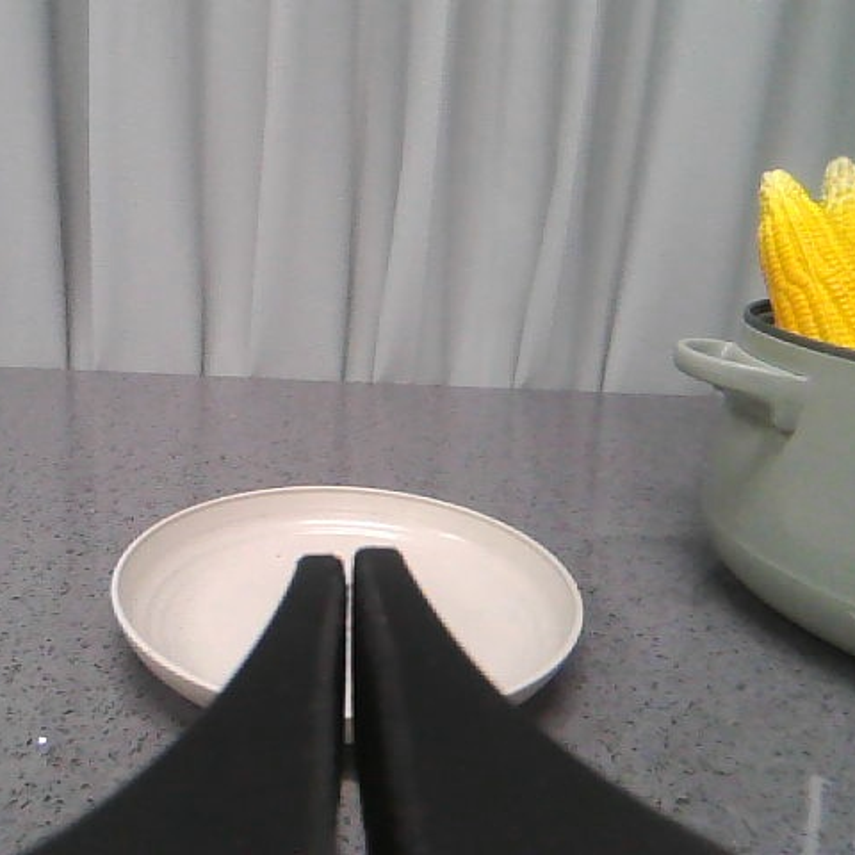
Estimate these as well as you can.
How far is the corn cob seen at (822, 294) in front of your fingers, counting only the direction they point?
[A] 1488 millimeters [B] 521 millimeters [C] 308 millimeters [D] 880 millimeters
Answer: [C] 308 millimeters
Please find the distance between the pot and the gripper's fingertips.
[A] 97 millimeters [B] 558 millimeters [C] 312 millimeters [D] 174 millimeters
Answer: [C] 312 millimeters
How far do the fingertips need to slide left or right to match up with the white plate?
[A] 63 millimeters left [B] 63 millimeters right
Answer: [A] 63 millimeters left
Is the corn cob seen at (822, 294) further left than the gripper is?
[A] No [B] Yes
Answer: [A] No
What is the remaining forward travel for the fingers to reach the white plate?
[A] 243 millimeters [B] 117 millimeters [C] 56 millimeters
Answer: [A] 243 millimeters
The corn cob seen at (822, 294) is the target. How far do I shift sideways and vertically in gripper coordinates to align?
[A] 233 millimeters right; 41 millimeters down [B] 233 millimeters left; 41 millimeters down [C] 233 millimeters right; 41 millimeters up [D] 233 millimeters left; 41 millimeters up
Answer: [A] 233 millimeters right; 41 millimeters down
